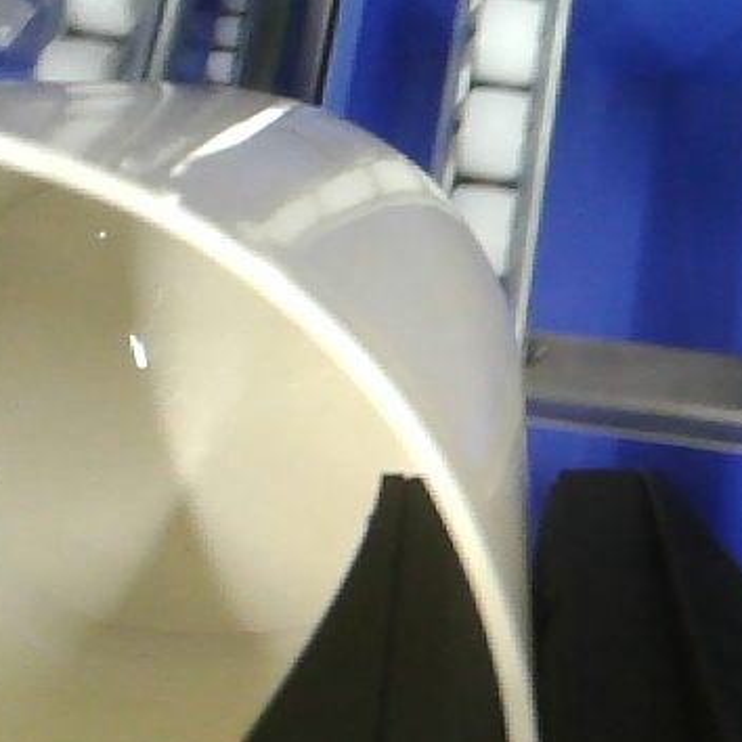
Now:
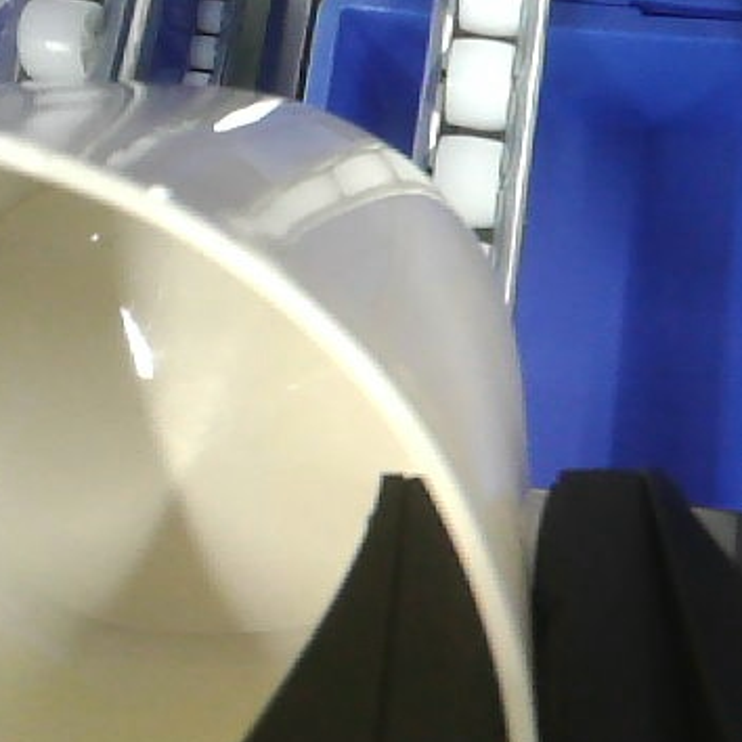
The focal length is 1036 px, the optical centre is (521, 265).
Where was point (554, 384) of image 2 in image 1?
[574, 319]
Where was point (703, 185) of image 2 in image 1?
[723, 129]
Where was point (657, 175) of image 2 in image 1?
[677, 119]
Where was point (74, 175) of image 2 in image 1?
on the gripper
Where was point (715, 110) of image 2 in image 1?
[736, 52]
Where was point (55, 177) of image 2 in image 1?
on the gripper
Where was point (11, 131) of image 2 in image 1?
on the gripper
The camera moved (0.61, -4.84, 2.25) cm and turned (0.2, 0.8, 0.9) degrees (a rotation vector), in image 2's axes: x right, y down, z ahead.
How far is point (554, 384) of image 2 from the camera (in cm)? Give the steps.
Match in image 1: (574, 319)
Lens distortion: small
Corrected for the turn = (574, 319) rotated by (-0.2, -0.8, -0.9) degrees = (560, 322)
Disparity in y = 322 − 384 = -62 px
Pixels from centre = 322 − 265 = 57 px
Depth = (focal length × move down − pixels from centre × move ahead) ÷ disparity = (1036 × (-4.84) − 57 × 2.25) ÷ (-62) = (-5014.24 − 128.25) ÷ (-62) = -5142.49 ÷ (-62) = 82.9 cm
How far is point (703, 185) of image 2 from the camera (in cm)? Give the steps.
Match in image 1: (723, 129)
Lens distortion: small
Corrected for the turn = (723, 129) rotated by (-0.2, -0.8, -0.9) degrees = (706, 130)
Disparity in y = 130 − 185 = -55 px
Pixels from centre = 130 − 265 = -135 px
Depth = (focal length × move down − pixels from centre × move ahead) ÷ disparity = (1036 × (-4.84) − (-135) × 2.25) ÷ (-55) = (-5014.24 − (-303.75)) ÷ (-55) = -4710.49 ÷ (-55) = 85.6 cm
